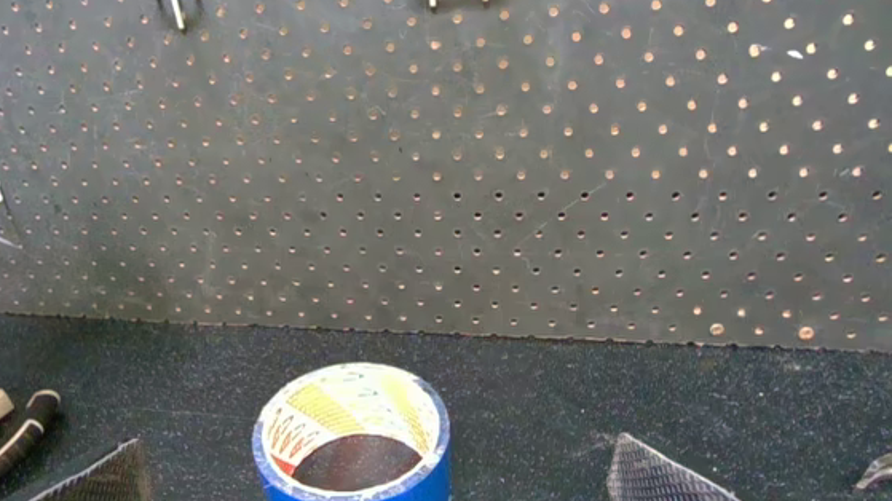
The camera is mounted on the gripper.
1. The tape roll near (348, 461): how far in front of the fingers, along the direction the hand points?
The tape roll near (348, 461) is 133 mm ahead.
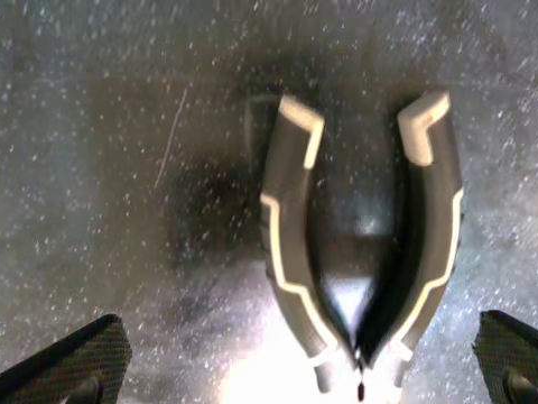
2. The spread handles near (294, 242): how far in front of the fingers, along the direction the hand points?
The spread handles near (294, 242) is 14 mm ahead.
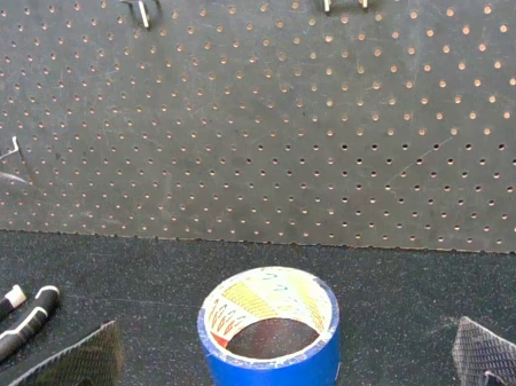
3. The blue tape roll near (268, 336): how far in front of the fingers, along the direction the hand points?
The blue tape roll near (268, 336) is 135 mm ahead.
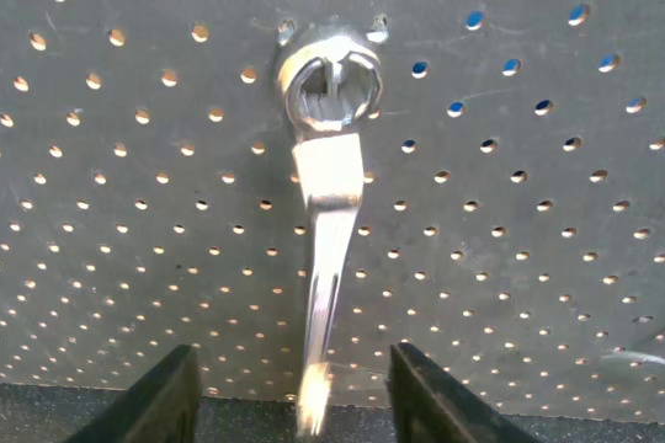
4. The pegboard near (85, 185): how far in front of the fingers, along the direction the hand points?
The pegboard near (85, 185) is 73 mm ahead.
